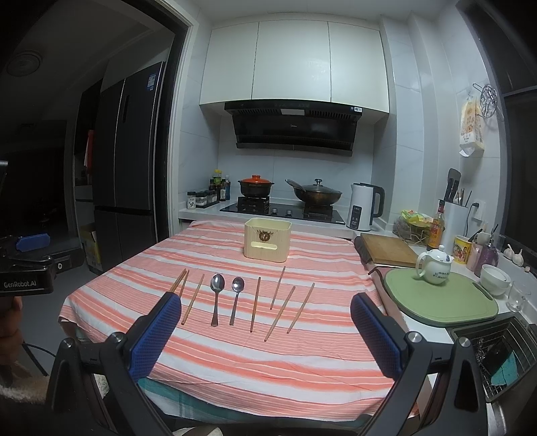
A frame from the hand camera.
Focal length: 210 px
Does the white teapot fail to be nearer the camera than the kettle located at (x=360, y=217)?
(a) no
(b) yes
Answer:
(a) no
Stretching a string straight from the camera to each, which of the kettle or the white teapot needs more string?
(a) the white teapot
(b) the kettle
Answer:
(b) the kettle
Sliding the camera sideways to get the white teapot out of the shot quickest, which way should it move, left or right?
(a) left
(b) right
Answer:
(a) left
